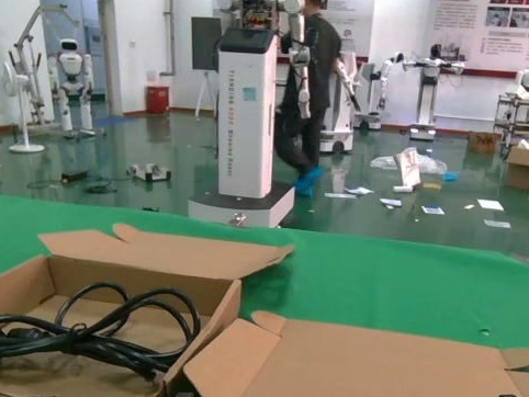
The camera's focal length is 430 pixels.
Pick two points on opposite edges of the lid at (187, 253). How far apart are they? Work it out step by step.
True size: about 31.2 cm
Edge pixels: (40, 235), (273, 265)
Apparent size = sqrt((273 - 40)^2 + (265 - 235)^2) = 235 px
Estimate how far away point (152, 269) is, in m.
0.505
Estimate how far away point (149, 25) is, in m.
6.482
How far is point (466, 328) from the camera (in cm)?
52.2
